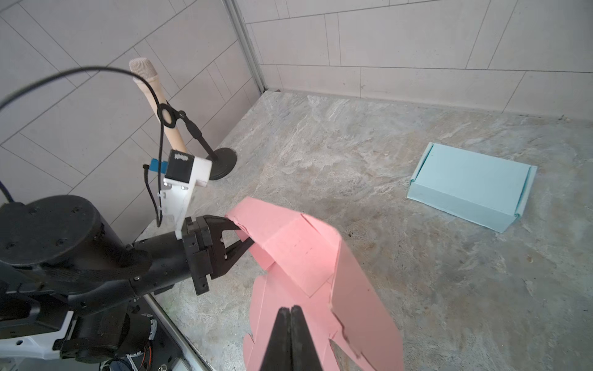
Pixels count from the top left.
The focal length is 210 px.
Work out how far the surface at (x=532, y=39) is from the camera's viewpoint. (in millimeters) roughly 381 mm
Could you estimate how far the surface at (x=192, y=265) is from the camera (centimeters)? roughly 21.8 cm
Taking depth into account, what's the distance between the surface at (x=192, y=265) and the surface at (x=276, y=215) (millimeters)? roughly 110 mm
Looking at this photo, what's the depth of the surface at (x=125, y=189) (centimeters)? roughly 60.6 cm
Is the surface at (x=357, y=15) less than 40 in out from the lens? yes
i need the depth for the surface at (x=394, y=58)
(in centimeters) roughly 52.4 cm
